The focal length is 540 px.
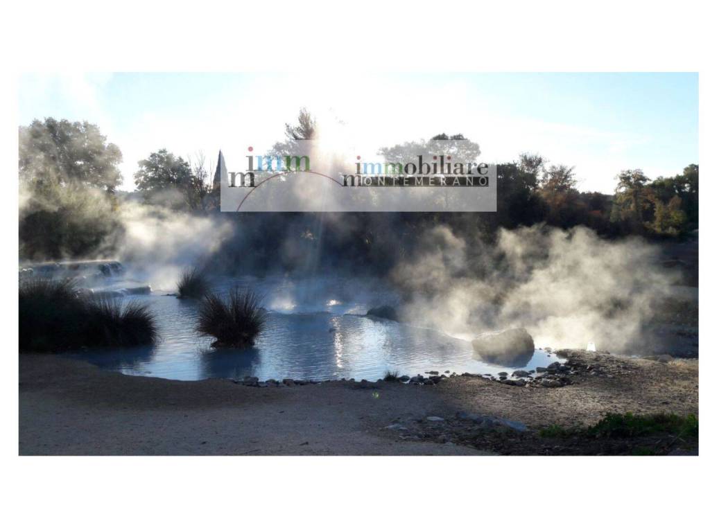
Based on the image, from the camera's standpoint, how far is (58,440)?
403 cm

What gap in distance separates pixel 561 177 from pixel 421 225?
165 inches

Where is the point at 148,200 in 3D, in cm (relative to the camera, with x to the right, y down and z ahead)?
(-869, -275, 2283)

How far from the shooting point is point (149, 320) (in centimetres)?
864

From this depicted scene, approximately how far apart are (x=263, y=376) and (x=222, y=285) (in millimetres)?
9419

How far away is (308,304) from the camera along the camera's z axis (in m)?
13.5

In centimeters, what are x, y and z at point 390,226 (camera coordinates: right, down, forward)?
(103, -113, 1572)

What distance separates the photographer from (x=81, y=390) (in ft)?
18.4

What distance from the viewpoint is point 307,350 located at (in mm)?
8273

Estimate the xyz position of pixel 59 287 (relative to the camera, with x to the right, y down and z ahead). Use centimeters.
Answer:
(-482, 36, 889)

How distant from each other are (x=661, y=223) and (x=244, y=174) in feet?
37.3

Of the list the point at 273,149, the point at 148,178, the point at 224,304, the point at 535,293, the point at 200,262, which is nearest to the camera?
the point at 224,304

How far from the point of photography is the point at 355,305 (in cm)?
1321

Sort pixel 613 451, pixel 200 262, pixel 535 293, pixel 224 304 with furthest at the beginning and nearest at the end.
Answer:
pixel 200 262
pixel 535 293
pixel 224 304
pixel 613 451

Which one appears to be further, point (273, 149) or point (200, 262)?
point (200, 262)

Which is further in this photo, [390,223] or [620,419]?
[390,223]

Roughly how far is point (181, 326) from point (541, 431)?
753cm

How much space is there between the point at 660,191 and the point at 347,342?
10512mm

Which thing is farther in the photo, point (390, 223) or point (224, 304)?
point (390, 223)

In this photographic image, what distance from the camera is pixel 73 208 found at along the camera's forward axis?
614 inches

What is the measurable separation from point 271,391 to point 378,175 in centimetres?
963

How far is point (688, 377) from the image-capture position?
626cm

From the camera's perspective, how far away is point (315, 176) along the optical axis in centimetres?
1547
